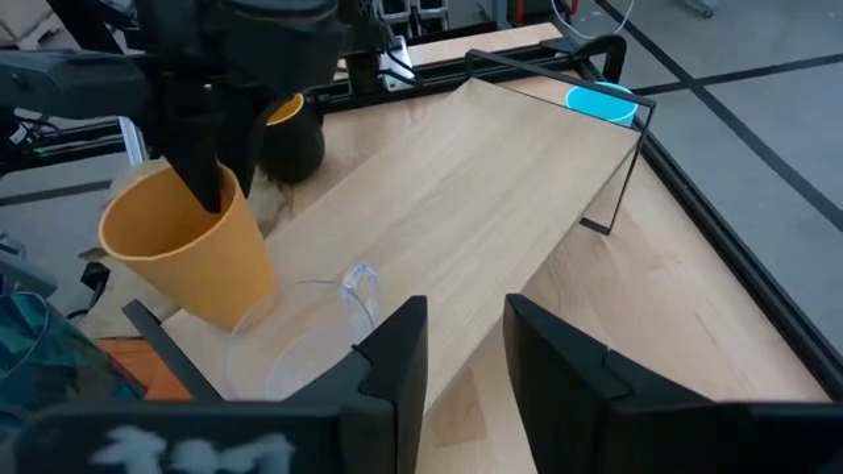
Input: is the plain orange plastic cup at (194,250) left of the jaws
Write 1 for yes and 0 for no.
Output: 1
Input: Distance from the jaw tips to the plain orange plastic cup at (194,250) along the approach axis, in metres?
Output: 0.119
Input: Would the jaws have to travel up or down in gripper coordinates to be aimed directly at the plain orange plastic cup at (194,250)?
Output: down
